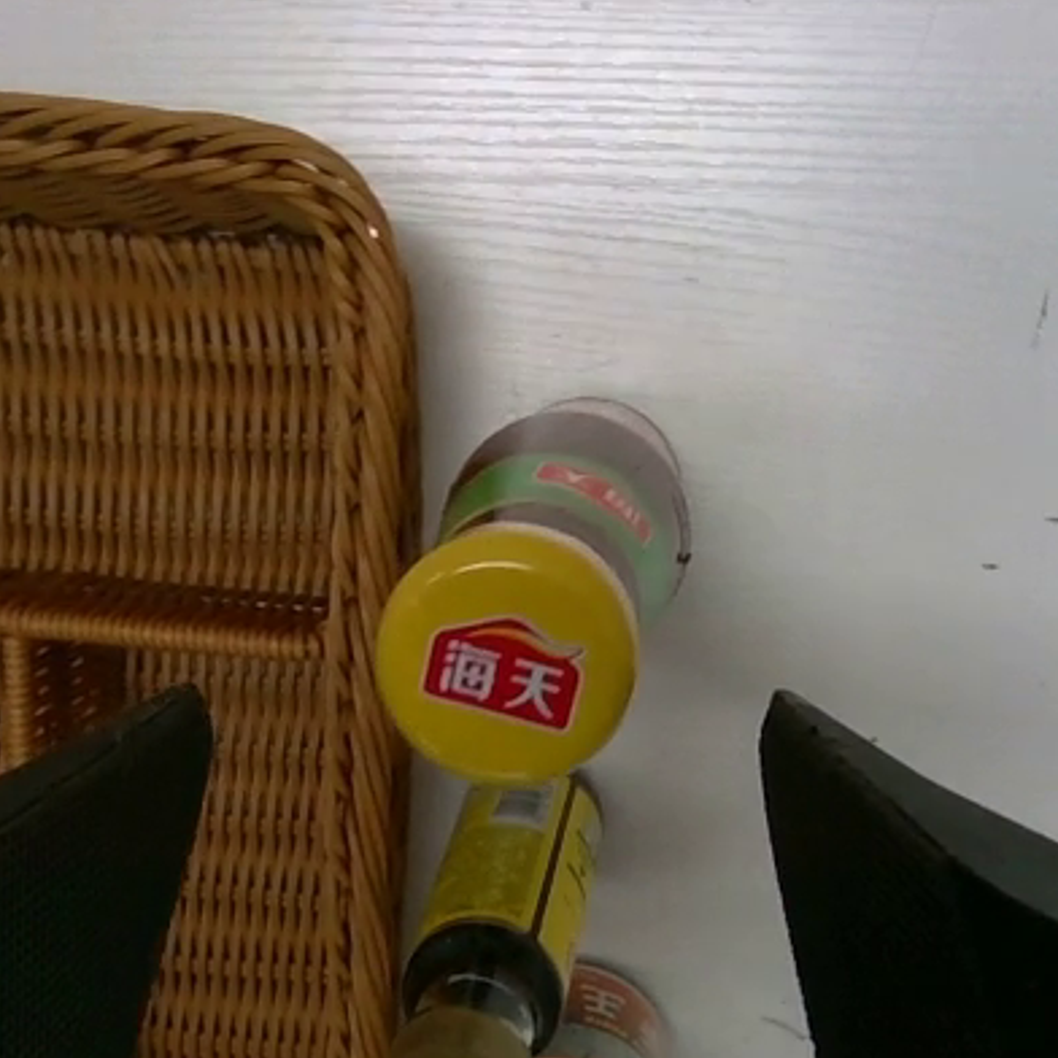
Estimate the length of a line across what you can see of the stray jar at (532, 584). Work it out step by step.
True size ≈ 2.7 cm
Opposite edges: (441, 539), (637, 637)
Size in the image = √((637 - 441)² + (637 - 539)²) = 219 px
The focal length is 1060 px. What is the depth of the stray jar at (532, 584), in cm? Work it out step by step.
Depth = focal length · true size / size in the image = 1060 · 2.7 / 219 = 13.1 cm
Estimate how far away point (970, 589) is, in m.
0.305
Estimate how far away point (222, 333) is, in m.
0.311
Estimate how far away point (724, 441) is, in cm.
30.5
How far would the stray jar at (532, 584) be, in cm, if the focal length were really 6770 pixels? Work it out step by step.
Depth = focal length · true size / size in the image = 6770 · 2.7 / 219 = 83.5 cm
